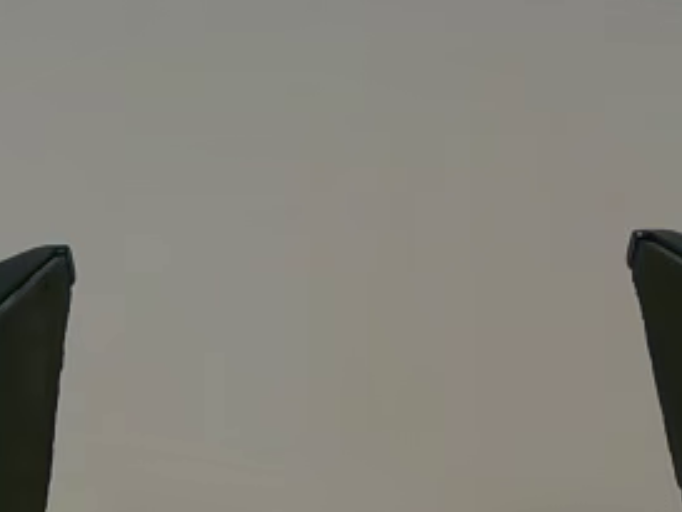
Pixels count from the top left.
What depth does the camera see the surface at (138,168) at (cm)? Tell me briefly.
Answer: The estimated depth of the surface at (138,168) from the camera is 30.7 cm.
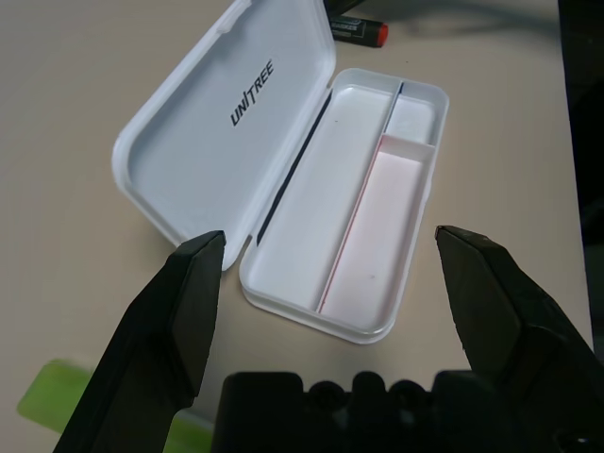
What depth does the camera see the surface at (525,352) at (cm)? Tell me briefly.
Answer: The estimated depth of the surface at (525,352) from the camera is 7.7 cm.
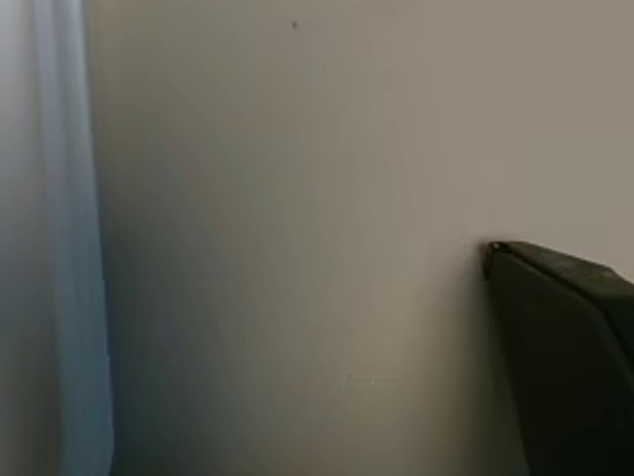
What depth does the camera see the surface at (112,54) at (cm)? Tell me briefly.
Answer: The estimated depth of the surface at (112,54) from the camera is 12.3 cm.
